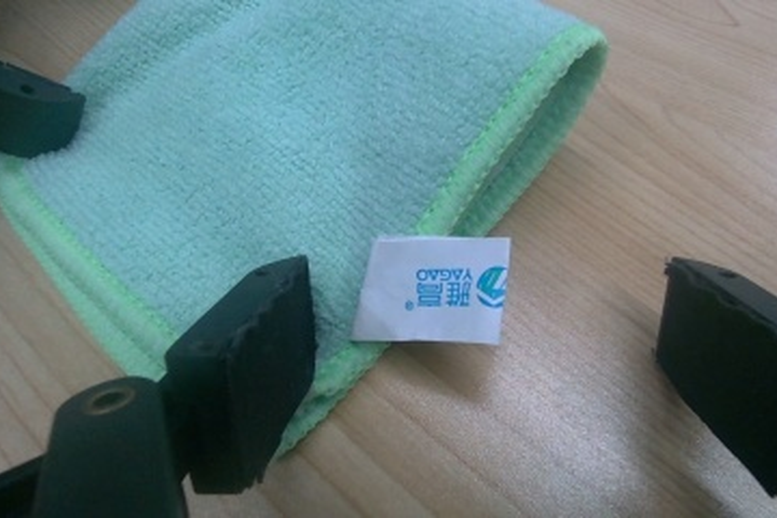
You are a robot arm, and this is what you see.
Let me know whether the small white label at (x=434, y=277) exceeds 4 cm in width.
no

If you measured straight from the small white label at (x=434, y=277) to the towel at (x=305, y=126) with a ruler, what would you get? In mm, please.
46

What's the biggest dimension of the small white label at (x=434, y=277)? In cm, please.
2.7

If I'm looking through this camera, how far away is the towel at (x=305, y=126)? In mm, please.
101

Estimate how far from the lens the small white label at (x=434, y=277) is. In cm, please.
8.5

